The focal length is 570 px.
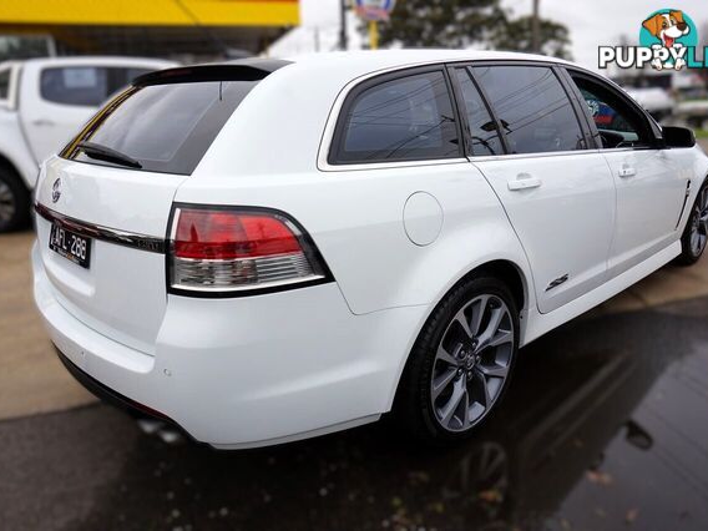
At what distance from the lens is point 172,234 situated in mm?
1683

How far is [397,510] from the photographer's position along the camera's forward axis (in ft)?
6.66

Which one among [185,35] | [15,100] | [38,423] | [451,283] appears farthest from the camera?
[185,35]

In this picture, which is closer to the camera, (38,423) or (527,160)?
(527,160)

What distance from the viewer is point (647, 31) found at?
1.45m

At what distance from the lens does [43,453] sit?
2.48 metres

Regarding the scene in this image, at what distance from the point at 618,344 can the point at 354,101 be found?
211cm

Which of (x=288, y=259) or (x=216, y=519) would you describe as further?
(x=216, y=519)

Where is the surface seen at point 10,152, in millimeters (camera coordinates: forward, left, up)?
(6177, 3675, 1209)

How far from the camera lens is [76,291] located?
2.10 metres

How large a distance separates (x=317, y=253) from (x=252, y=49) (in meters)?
23.2

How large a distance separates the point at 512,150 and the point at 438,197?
53cm

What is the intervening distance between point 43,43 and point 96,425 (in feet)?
53.1

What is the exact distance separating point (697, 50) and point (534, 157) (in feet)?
2.84

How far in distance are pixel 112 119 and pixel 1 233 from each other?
16.3 ft

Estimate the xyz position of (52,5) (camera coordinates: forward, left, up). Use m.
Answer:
(13.76, 7.19, 6.21)

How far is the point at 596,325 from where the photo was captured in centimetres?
335

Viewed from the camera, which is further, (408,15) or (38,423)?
(408,15)

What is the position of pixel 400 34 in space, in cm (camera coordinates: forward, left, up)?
(2933, -242, 1194)

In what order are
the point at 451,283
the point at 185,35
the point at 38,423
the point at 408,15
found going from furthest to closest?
the point at 408,15 → the point at 185,35 → the point at 38,423 → the point at 451,283

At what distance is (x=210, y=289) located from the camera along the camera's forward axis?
1666mm

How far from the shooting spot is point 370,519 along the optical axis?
2001mm

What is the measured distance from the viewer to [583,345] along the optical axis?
312 cm
